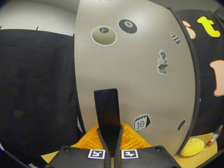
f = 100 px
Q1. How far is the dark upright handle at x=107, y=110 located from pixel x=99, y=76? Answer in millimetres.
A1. The distance is about 58 mm.

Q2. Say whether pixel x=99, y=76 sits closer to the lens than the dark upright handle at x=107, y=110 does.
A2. No.

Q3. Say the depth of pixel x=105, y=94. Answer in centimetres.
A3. Estimated at 12.3 cm.

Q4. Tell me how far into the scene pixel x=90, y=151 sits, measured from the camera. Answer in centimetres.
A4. About 6.3 cm.

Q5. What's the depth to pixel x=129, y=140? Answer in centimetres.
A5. Its depth is about 9.2 cm.

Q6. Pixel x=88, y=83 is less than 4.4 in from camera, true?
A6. No.

